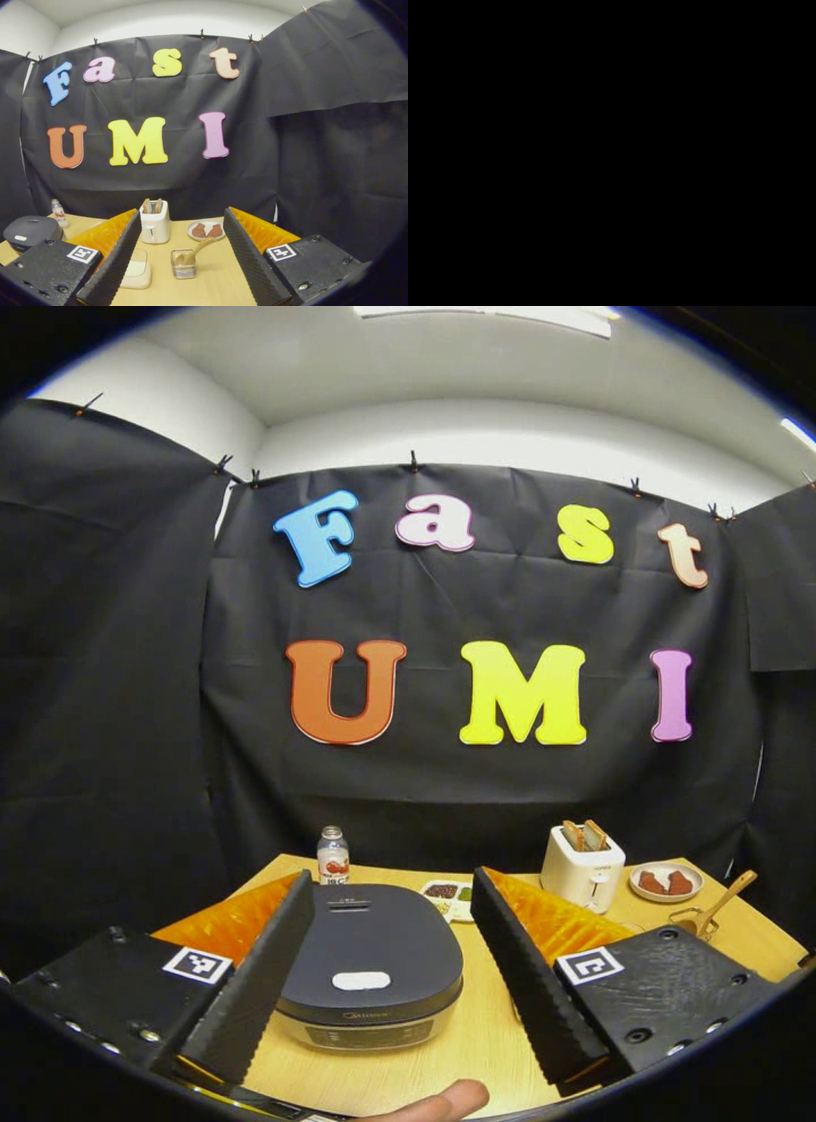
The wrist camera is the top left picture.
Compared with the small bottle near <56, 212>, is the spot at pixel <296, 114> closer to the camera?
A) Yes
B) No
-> B
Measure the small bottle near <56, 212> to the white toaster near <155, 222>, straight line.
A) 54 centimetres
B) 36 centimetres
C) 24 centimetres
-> A
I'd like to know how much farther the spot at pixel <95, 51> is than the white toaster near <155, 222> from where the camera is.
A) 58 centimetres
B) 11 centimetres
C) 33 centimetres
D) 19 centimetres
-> D
